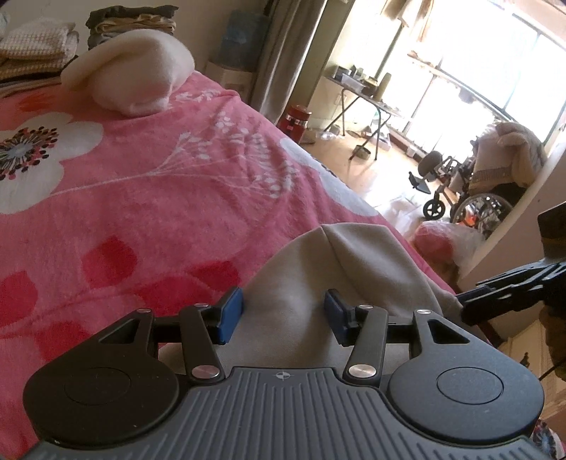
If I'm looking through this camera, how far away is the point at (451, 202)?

148.4 cm.

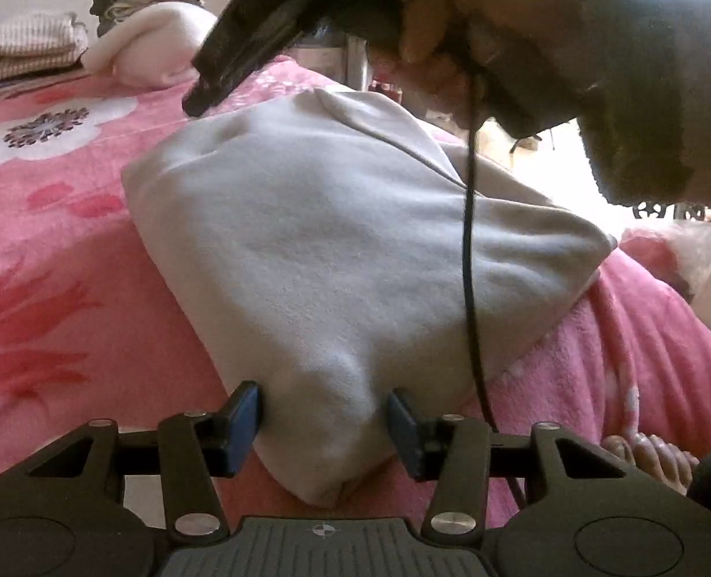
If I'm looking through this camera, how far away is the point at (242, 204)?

19.9 cm.

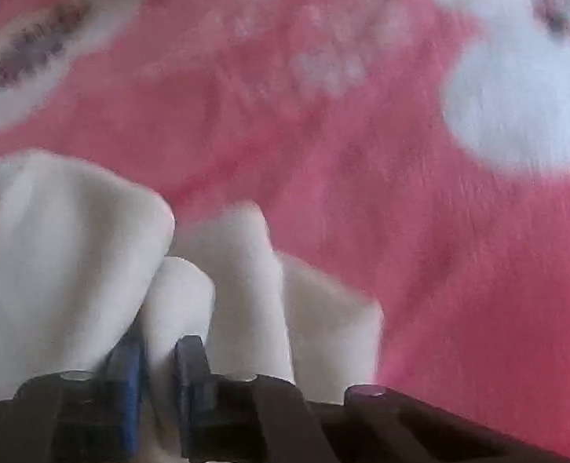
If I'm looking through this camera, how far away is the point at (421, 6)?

28.4 cm.

